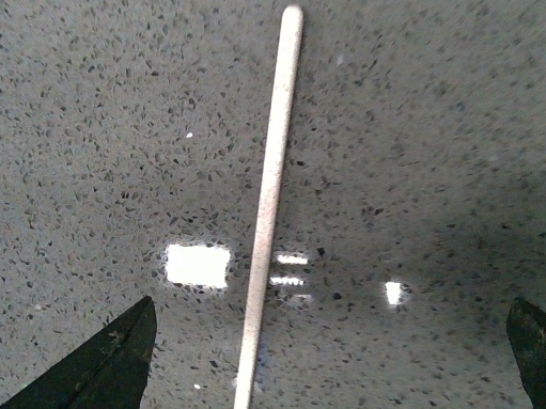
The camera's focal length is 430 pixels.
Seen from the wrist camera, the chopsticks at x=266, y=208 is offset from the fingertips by 1.6 centimetres to the left.
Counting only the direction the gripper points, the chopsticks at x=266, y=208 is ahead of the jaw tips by 6.0 centimetres.
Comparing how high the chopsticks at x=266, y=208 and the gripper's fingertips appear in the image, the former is higher.
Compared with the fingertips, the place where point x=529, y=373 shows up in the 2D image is lower.
